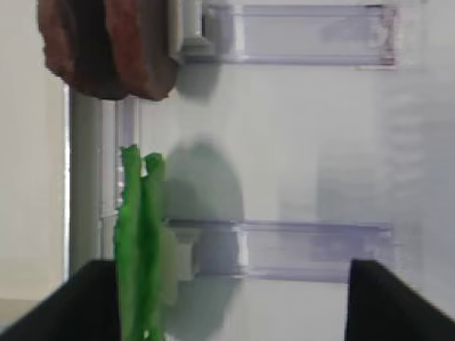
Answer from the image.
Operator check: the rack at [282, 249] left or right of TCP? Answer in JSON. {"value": "right"}
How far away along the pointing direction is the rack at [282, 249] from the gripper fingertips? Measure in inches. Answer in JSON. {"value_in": 7.3}
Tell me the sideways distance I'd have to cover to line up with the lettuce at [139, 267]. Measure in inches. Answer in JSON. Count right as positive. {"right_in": -1.5}
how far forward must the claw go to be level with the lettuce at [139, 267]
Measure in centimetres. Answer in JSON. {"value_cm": 10.4}
